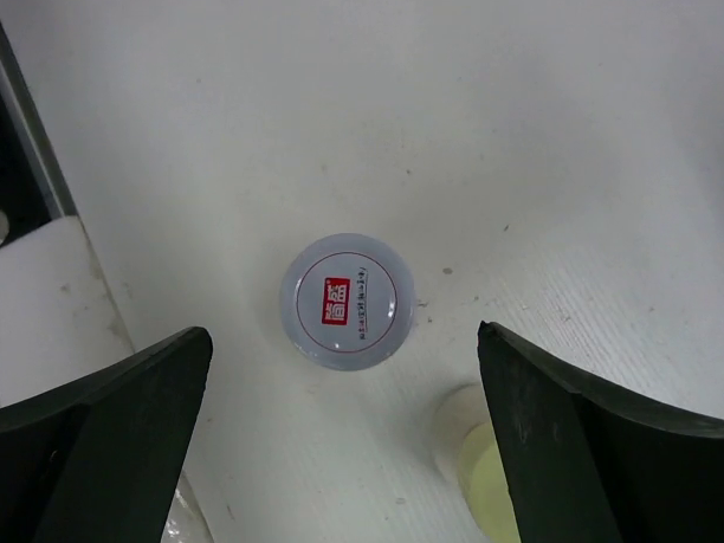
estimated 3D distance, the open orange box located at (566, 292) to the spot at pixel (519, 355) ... Can't see any open orange box.
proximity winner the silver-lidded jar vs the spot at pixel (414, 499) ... The silver-lidded jar.
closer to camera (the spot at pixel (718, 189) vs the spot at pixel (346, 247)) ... The spot at pixel (346, 247).
